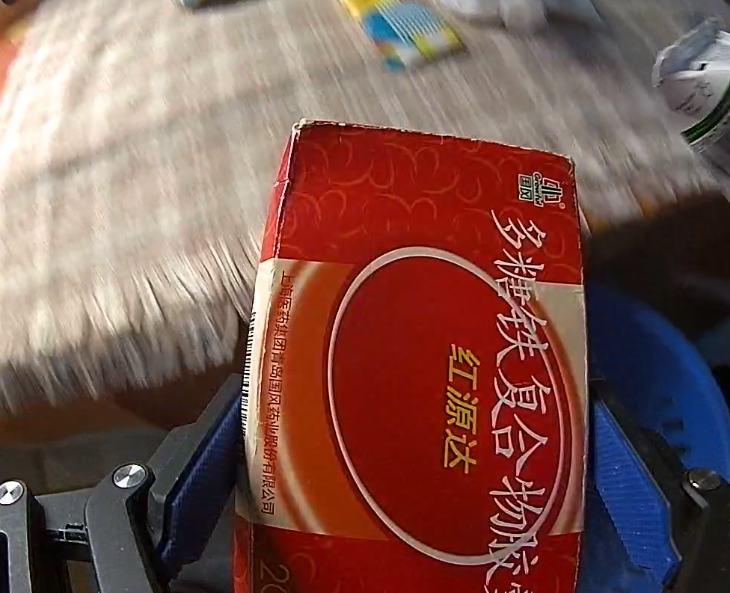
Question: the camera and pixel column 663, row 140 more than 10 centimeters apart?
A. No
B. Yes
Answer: B

